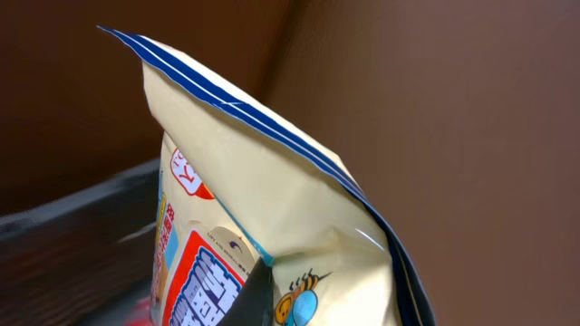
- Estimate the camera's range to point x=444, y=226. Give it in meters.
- 0.449 m
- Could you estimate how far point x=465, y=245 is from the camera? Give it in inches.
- 17.3 in
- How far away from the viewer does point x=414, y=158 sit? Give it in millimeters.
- 449 mm
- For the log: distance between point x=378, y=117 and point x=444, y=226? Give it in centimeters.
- 19.7 cm
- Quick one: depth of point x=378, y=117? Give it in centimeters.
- 46.2 cm
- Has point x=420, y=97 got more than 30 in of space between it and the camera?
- no
